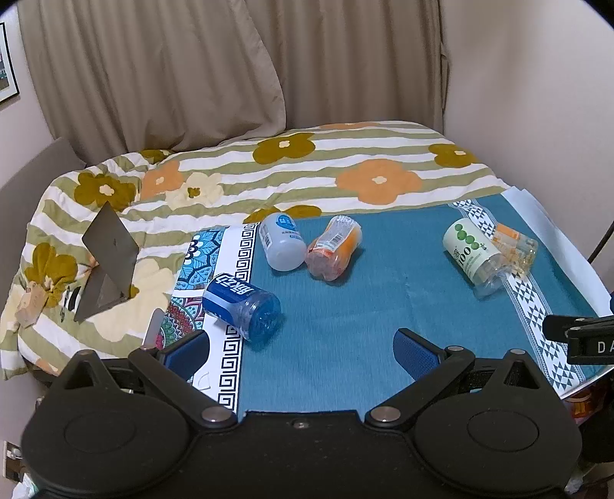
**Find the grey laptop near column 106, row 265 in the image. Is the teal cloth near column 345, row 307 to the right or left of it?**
right

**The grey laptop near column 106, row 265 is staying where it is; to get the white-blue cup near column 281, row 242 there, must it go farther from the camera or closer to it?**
farther

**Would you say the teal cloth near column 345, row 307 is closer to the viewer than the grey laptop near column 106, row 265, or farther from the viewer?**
closer

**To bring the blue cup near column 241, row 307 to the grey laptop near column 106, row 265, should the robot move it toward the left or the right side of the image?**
left

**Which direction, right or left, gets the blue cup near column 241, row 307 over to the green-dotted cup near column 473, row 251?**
right

